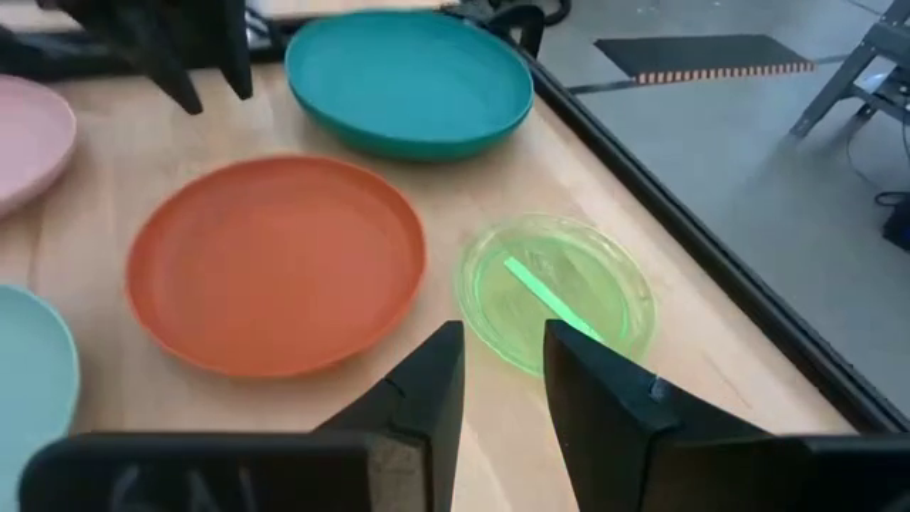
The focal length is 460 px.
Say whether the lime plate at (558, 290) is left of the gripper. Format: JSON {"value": false}
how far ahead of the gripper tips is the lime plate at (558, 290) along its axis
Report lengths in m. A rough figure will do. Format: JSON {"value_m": 0.24}
